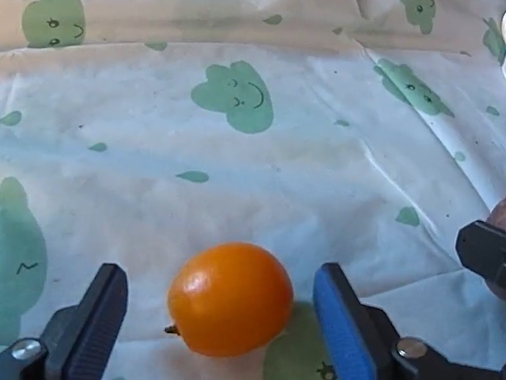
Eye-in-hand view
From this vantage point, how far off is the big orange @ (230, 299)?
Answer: approx. 10.6 cm
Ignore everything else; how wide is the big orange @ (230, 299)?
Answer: approx. 3.7 cm
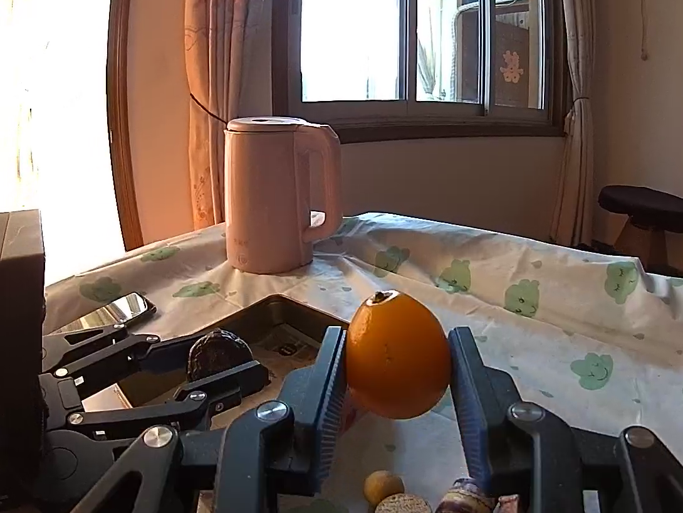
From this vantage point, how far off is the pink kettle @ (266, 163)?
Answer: approx. 49.3 cm
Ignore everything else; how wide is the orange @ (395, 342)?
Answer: approx. 2.9 cm
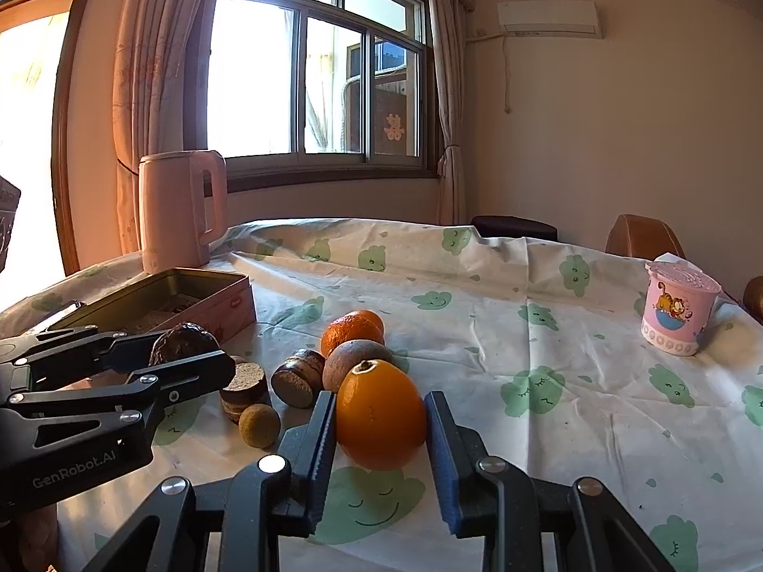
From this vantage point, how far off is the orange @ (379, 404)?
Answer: approx. 10.2 cm
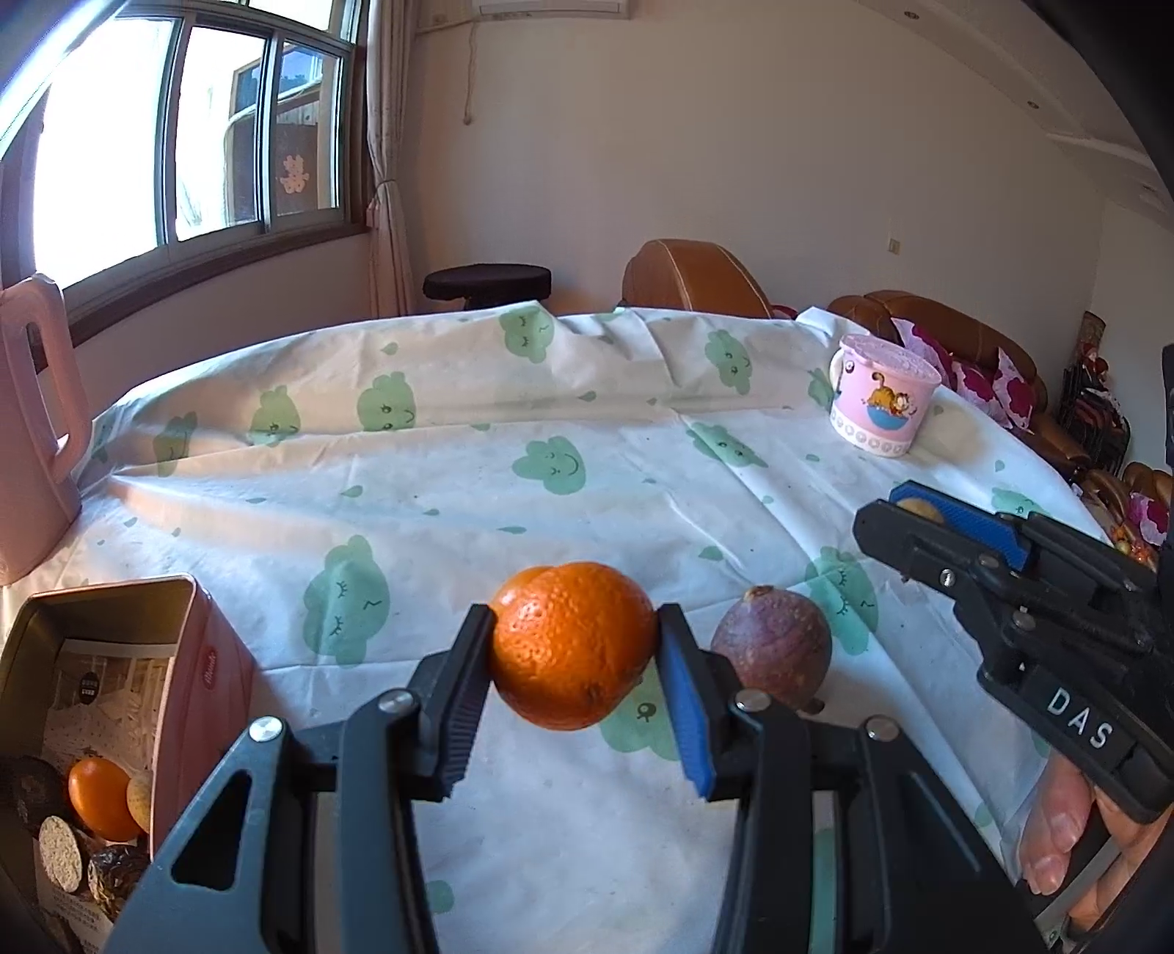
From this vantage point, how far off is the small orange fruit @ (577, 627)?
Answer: approx. 9.6 cm
